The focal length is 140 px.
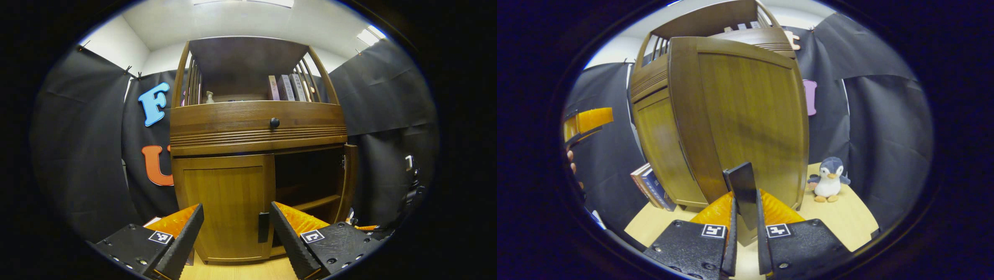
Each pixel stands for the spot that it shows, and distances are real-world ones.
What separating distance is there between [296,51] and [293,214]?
0.746 m

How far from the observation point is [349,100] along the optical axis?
0.782 meters

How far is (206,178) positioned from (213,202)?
0.079m

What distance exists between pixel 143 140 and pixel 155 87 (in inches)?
16.84

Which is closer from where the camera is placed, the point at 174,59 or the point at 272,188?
the point at 272,188

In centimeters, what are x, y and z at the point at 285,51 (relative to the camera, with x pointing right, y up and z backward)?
(19.4, 50.4, -51.3)

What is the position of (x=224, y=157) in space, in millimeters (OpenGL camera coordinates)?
(-54, -45, -299)

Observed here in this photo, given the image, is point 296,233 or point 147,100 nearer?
point 296,233

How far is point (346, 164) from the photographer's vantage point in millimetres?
335

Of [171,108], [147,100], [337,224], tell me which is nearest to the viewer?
[337,224]

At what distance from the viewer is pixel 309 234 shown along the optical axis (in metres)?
0.063

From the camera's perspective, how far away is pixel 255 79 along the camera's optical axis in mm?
737

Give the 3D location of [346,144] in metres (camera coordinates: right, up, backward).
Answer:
(0.319, -0.012, -0.348)

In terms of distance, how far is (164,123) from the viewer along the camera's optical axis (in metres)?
0.684

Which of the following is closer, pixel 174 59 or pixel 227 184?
pixel 227 184

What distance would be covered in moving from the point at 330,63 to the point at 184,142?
1774mm

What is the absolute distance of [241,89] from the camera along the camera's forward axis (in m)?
0.732

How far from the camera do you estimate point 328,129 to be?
34.1 cm

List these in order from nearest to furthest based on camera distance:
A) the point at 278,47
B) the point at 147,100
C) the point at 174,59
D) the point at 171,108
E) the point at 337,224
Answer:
the point at 337,224
the point at 171,108
the point at 278,47
the point at 147,100
the point at 174,59

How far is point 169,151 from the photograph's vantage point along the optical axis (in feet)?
2.197

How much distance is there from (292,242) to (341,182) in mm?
420

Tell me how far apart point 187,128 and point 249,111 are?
0.507ft

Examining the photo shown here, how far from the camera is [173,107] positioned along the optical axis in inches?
12.23
